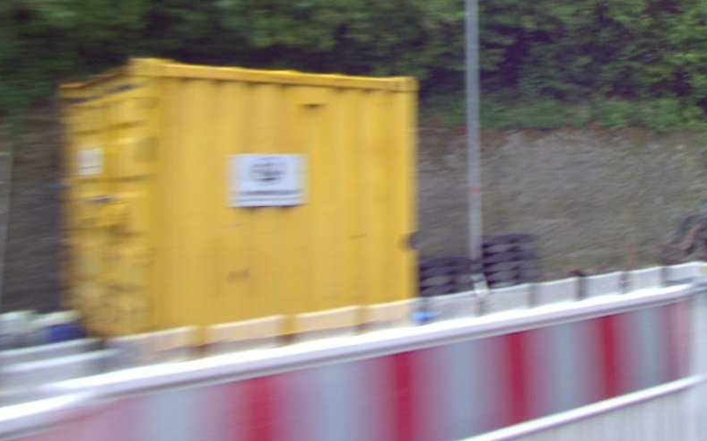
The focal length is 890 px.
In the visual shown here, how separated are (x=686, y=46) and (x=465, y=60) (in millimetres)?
4137

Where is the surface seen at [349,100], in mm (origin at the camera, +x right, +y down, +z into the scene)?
(-17, -992, 7711)

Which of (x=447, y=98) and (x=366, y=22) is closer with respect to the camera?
(x=366, y=22)

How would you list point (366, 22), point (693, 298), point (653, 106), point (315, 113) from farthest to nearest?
point (653, 106)
point (366, 22)
point (693, 298)
point (315, 113)

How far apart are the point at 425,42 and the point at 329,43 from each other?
1.54 metres

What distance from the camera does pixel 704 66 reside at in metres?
14.0

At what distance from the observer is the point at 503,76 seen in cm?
1288

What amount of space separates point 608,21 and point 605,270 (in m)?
4.35

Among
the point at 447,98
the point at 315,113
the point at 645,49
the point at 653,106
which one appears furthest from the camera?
the point at 645,49

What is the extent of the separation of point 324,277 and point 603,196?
6.12 m

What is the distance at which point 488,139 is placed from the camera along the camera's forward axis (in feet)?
38.5

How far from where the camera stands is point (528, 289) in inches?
431

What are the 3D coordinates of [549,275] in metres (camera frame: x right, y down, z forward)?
(2.41, 0.66, 10.73)

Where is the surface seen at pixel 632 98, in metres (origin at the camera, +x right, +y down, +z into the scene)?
(4.29, -1.80, 13.21)

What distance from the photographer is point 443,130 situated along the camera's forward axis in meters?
11.4

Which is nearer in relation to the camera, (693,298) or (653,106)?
(693,298)

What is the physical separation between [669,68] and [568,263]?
3.69 m

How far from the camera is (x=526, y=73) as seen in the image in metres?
12.5

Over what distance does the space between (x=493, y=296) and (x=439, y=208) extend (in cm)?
131

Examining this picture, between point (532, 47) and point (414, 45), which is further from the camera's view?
point (532, 47)

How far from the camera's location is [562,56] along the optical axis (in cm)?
1251

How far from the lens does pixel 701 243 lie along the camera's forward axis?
11749mm

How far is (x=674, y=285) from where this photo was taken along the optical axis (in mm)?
11744
